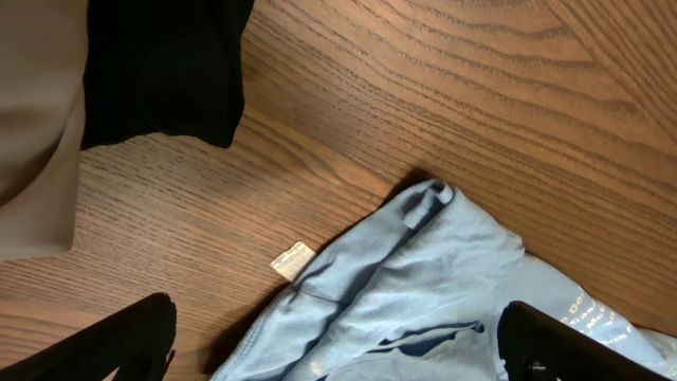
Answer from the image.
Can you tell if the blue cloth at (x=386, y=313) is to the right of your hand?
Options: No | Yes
Yes
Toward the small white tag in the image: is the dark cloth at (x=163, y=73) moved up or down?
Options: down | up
down
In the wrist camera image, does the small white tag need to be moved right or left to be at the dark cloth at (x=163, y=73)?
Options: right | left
left
